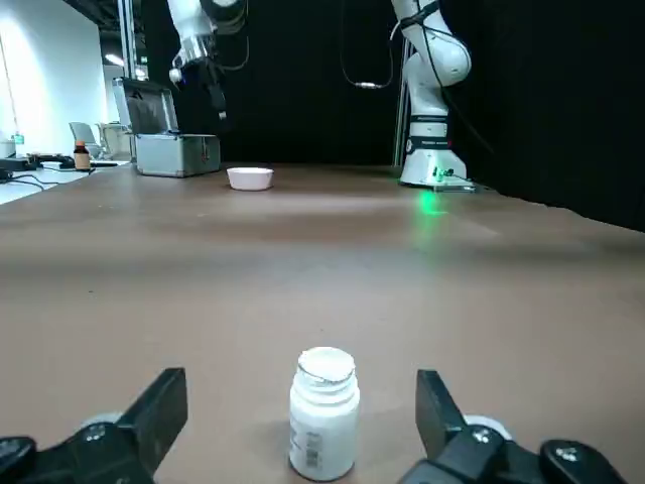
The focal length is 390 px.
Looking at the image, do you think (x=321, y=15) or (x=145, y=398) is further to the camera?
(x=321, y=15)

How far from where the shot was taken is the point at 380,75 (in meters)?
1.753

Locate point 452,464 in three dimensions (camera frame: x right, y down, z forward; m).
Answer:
(0.027, 0.046, 0.082)

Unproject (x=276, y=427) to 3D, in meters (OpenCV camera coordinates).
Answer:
(-0.027, 0.100, 0.218)

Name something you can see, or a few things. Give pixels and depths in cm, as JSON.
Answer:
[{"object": "bottle", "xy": [324, 411], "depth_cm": 17.5}]

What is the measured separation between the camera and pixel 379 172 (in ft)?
4.935

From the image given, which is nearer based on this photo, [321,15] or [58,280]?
[58,280]

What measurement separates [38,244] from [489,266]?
1.912 feet

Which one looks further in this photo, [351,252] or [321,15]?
[321,15]

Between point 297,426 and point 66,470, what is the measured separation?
0.110 m

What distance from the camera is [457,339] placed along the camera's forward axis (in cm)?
31.8

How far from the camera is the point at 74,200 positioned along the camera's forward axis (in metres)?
0.786

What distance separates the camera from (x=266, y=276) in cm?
43.3

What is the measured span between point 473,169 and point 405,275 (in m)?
0.965

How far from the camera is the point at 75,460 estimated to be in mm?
87

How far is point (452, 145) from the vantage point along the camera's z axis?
3.954 ft

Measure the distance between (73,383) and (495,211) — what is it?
82.8 cm

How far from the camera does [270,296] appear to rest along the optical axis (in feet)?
1.251
